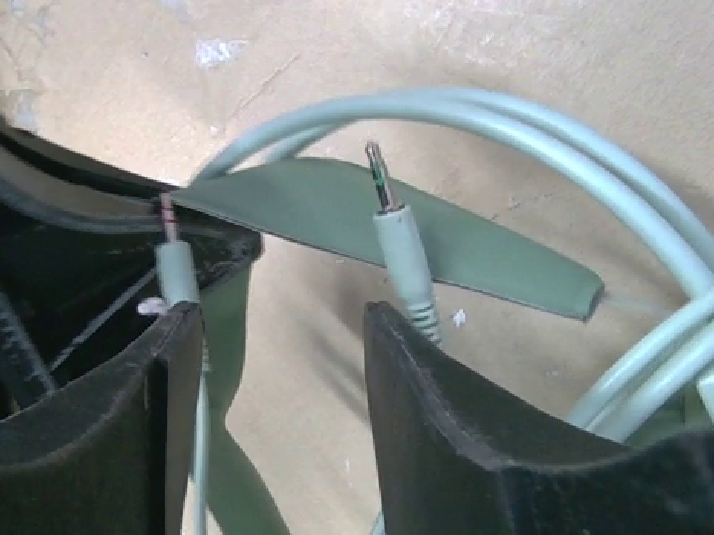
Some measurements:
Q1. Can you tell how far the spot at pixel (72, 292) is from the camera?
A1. 16.1 centimeters

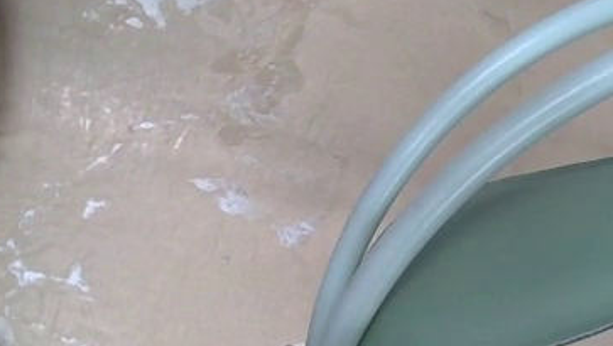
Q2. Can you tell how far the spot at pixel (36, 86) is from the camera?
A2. 39.0 centimeters

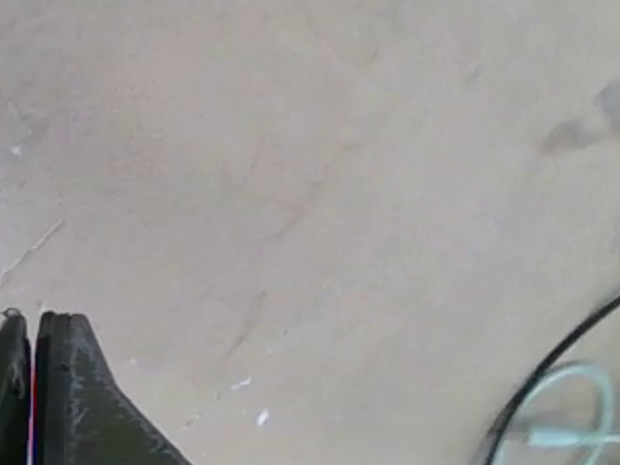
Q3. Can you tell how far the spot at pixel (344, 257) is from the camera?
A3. 30.9 centimeters

